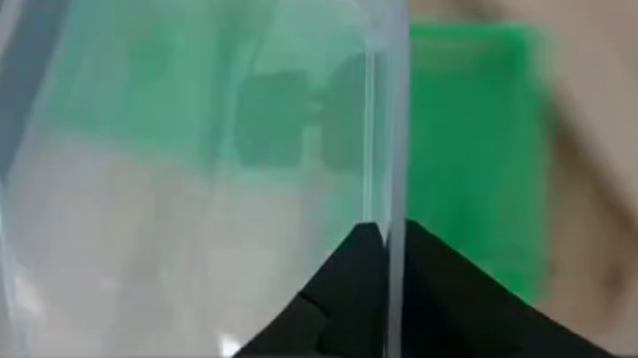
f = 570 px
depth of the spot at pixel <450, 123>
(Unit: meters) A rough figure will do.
The depth is 0.36m.

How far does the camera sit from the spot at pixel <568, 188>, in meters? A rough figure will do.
0.35m or so.

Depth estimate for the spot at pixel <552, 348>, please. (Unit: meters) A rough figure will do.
I'd estimate 0.06m.

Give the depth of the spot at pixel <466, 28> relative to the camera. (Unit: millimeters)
Close to 317mm.

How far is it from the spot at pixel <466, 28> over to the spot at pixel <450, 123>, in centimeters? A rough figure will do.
Best guess: 7cm.

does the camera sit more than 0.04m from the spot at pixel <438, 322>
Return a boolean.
true

